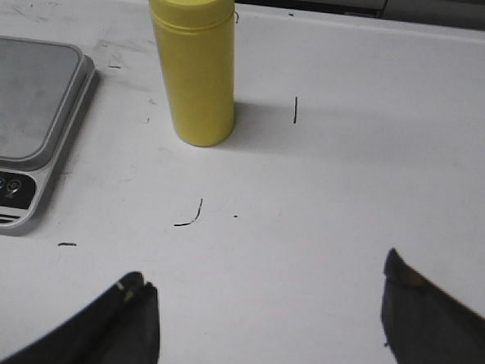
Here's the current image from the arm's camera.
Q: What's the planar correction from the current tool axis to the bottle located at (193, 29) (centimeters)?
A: Left: 5.1 centimeters; up: 7.5 centimeters.
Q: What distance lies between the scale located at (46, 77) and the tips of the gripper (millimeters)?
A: 374 millimeters.
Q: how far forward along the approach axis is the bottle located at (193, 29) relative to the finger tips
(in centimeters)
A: 20.6 centimeters.
